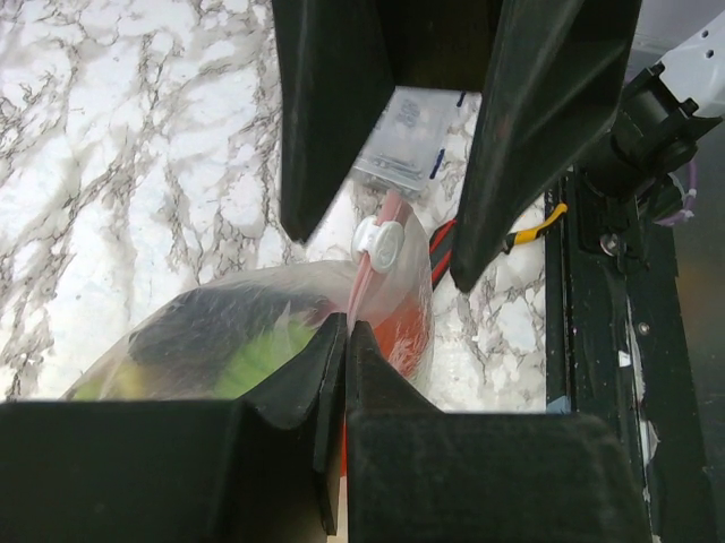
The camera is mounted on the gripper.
is the point at (376, 198) closer than 30 cm to the camera
(yes/no)
No.
Need the camera-distance difference: the point at (2, 309) minus the point at (88, 513). (Unit: centimetres) Roughly is fine. Just the number.
37
Tell me how far into the scene the point at (116, 233) sits, measured from the camera. (Unit: centimetres) Roughly is fine. Just the number.
44
The point at (450, 198) — depth? (Unit: centimetres) Roughly is fine. Just the number.
50
How far away from the viewer does the point at (330, 113) sit? (Unit: centimetres) Roughly is fine. Just the number.
13
